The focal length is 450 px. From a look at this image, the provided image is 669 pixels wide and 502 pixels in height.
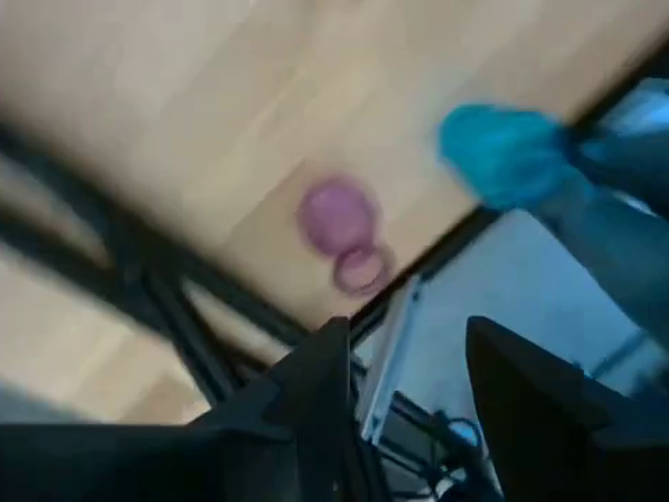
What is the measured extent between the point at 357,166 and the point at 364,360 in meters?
0.190

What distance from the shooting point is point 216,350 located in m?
0.285

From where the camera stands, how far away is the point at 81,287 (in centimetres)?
33.3

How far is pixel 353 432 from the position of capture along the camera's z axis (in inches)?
13.56

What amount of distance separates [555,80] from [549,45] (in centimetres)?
2.9

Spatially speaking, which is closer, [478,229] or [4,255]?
[4,255]

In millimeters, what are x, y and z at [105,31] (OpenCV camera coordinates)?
(-139, -134, 284)

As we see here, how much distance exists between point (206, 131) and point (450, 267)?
0.245m

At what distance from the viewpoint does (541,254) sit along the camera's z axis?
44.4cm

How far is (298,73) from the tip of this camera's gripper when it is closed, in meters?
0.258

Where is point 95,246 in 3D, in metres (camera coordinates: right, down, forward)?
(-0.170, -0.003, 0.333)

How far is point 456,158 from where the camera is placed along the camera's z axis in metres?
0.325

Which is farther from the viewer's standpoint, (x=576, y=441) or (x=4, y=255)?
(x=4, y=255)

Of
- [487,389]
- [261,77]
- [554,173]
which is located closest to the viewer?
[487,389]

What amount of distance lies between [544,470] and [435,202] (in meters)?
0.339

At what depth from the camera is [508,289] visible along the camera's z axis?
0.456 meters

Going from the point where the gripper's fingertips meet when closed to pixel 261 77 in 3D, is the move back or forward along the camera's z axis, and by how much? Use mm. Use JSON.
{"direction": "forward", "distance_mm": 206}

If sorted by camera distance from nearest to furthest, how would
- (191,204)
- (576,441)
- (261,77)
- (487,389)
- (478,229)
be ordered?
1. (576,441)
2. (487,389)
3. (261,77)
4. (191,204)
5. (478,229)

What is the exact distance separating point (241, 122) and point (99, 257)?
141mm

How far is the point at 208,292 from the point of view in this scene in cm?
36.6

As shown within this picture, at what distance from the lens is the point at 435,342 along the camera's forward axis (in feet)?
1.530

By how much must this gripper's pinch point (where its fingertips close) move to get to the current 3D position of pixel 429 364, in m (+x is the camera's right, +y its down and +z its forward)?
(0.086, 0.102, 0.372)

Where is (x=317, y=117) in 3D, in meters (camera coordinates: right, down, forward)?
(-0.012, -0.098, 0.335)

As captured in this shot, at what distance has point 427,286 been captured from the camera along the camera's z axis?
0.427m

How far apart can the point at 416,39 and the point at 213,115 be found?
15.4 cm

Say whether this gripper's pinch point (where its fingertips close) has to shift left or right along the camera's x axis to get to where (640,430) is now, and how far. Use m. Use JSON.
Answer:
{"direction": "right", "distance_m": 0.021}

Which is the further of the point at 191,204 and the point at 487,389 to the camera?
the point at 191,204
